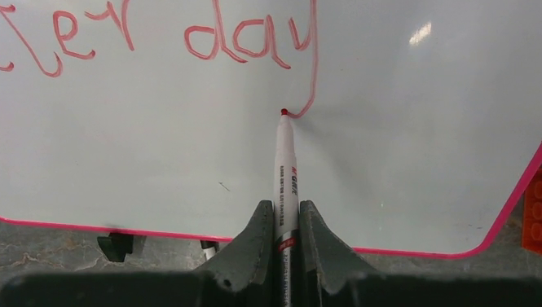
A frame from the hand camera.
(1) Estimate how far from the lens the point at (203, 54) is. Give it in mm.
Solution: About 170 mm
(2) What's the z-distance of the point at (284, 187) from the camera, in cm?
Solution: About 14 cm
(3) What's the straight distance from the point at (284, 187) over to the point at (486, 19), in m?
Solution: About 0.10 m
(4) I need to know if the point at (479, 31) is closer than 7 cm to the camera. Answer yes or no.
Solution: No
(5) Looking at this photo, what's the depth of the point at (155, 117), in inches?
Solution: About 8 in
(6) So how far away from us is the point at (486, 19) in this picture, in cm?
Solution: About 13 cm
